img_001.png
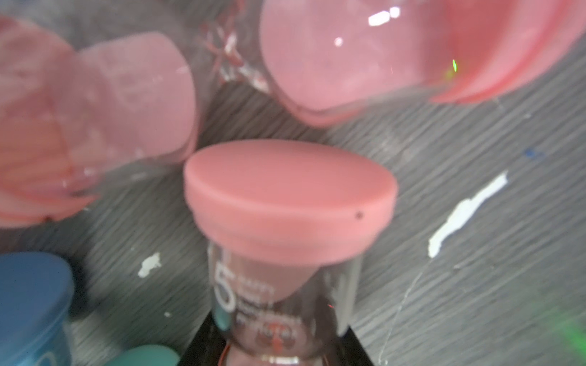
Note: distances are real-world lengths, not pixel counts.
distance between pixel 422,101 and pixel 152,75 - 7 centimetres
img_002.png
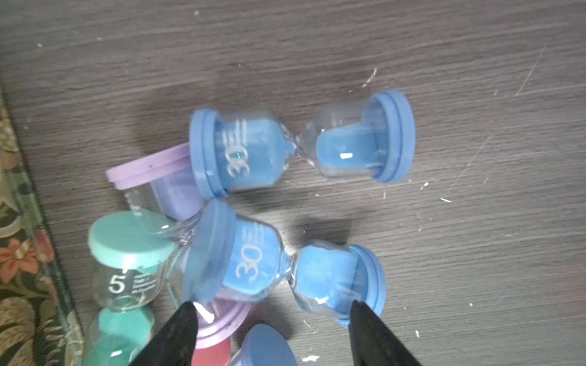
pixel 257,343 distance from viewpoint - 16 centimetres
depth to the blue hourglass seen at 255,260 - 12 centimetres
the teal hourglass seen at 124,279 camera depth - 13 centimetres
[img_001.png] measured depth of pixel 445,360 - 11 centimetres
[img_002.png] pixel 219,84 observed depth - 14 centimetres
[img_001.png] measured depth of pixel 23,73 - 6 centimetres
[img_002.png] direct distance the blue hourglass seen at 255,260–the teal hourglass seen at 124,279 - 8 centimetres
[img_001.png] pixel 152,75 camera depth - 6 centimetres
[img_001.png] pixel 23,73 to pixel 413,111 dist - 10 centimetres
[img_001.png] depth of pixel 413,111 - 7 centimetres
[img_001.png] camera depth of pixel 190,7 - 6 centimetres
